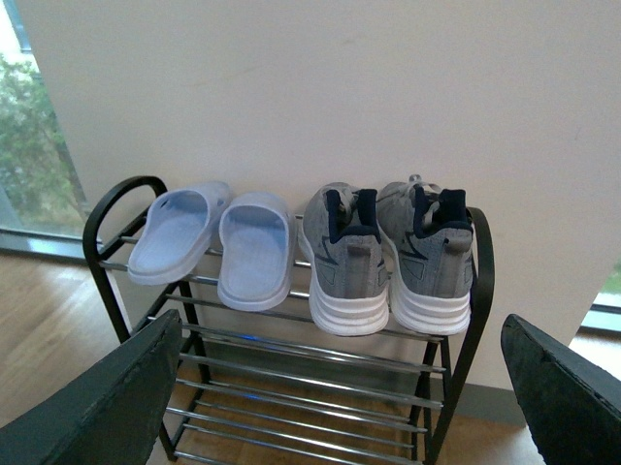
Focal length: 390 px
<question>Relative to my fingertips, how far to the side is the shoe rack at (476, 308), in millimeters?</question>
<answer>141 mm to the right.</answer>
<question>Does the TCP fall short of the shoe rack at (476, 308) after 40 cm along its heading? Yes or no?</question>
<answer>No.</answer>
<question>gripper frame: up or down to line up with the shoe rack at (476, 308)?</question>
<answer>Down.</answer>
